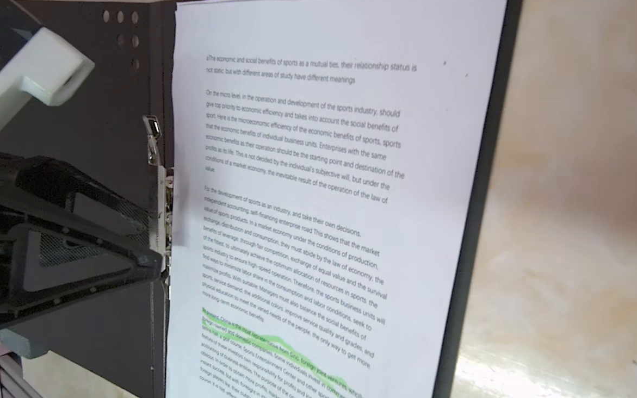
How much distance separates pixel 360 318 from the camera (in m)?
0.193

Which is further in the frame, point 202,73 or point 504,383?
point 202,73

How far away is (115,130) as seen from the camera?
0.333 m

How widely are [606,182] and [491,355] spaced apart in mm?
83

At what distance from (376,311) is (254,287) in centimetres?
9.2

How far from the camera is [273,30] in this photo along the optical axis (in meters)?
0.218

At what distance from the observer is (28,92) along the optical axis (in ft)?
0.718

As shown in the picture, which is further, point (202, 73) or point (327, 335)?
point (202, 73)

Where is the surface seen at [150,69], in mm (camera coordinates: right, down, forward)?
(-117, -86, 294)

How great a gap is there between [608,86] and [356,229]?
0.122 m

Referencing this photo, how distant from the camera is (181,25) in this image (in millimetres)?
269

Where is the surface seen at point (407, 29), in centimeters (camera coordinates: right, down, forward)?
(4.1, -7.2, 16.6)

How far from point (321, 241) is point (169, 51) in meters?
0.171

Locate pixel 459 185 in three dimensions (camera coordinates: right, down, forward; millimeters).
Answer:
(62, -6, 154)

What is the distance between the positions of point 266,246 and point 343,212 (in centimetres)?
6.3

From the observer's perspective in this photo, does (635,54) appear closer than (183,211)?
Yes

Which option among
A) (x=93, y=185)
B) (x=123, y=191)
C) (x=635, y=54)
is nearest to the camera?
(x=635, y=54)

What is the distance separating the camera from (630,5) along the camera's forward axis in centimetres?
11.4

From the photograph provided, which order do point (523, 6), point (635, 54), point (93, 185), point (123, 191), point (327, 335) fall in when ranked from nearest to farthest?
point (635, 54), point (523, 6), point (327, 335), point (93, 185), point (123, 191)

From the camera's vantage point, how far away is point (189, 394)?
30.6cm

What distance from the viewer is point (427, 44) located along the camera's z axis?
0.527 ft

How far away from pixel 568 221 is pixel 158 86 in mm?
277

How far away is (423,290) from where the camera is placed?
16.8 centimetres
